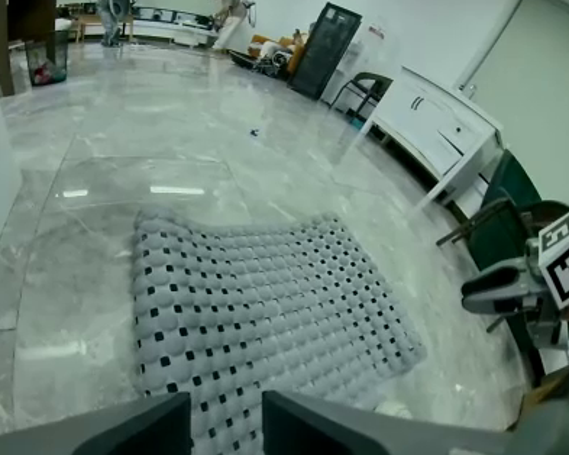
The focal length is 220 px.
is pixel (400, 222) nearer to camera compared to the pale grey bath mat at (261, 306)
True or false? False.
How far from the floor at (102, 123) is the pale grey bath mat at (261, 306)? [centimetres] Around 67.9 cm.
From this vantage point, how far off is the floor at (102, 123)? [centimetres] Its depth is about 48.9 cm.
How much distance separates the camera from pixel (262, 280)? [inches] Somewhere near 13.6 in.
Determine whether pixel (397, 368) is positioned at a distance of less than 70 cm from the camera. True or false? True.
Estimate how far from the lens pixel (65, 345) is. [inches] About 5.5 in from the camera.
